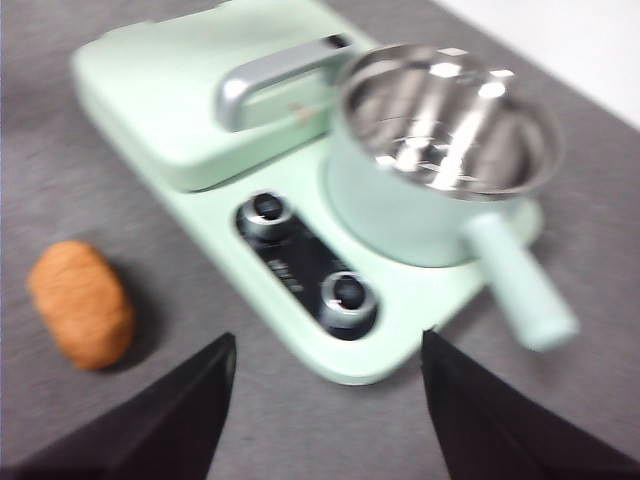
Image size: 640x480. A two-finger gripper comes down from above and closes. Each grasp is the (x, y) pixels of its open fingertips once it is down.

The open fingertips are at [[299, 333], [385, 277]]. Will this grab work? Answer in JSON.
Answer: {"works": false, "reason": "blocked"}

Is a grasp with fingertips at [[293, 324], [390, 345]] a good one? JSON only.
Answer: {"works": false, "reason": "slips"}

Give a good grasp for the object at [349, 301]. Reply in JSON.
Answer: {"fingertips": [[308, 285], [383, 323]]}

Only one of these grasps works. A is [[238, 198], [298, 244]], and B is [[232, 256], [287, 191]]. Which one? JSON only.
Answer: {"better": "A", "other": "blocked"}

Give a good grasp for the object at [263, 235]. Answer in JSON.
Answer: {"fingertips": [[247, 184], [290, 261]]}

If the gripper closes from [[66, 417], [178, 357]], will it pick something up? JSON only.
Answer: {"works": false, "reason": "misses"}

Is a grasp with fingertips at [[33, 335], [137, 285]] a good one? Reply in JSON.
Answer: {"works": true}

